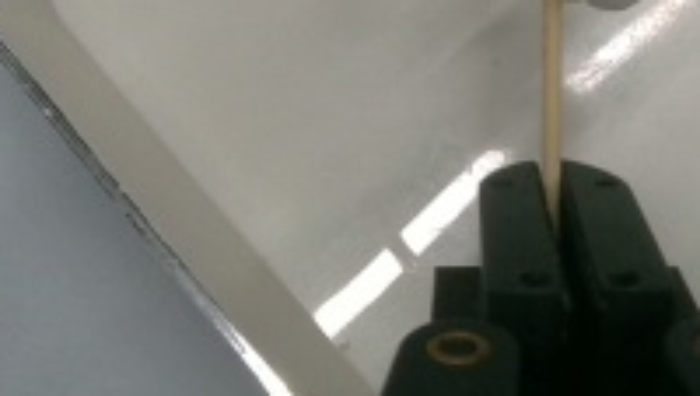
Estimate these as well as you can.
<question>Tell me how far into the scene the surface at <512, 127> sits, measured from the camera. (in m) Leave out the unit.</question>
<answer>0.120</answer>
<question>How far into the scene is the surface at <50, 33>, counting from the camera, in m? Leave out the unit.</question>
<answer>0.128</answer>
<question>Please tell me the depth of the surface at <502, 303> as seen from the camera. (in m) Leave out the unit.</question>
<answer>0.078</answer>
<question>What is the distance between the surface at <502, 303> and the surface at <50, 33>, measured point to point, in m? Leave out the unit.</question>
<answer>0.088</answer>
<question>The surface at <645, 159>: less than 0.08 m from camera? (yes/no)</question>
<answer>No</answer>
